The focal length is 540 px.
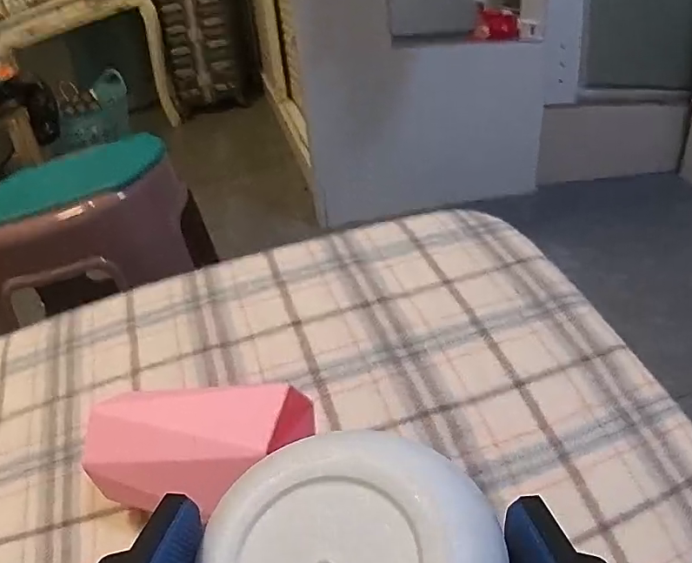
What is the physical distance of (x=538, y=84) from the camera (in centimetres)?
125.7

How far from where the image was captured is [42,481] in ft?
0.823

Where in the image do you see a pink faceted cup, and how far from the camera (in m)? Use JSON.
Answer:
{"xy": [189, 440], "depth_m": 0.196}

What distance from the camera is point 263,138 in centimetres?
196.0

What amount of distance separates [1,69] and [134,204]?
1415 mm

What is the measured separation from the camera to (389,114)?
1221 mm

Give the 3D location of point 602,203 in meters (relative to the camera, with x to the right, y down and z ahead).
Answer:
(0.727, -0.245, 1.404)

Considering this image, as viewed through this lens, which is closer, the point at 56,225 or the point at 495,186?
the point at 56,225

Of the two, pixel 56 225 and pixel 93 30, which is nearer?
pixel 56 225

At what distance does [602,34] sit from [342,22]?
741 mm

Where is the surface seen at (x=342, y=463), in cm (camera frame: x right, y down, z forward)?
(-0.1, 3.6, 10.3)

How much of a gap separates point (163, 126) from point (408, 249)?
7.001 ft

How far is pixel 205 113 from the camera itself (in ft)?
7.504

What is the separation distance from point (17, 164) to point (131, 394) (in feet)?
8.088

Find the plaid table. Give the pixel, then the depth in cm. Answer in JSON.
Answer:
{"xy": [459, 327], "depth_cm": 31.2}

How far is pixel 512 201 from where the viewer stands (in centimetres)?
142.6

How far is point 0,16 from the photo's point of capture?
70.48 inches

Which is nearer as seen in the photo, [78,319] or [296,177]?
[78,319]

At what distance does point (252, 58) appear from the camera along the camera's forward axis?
7.279ft
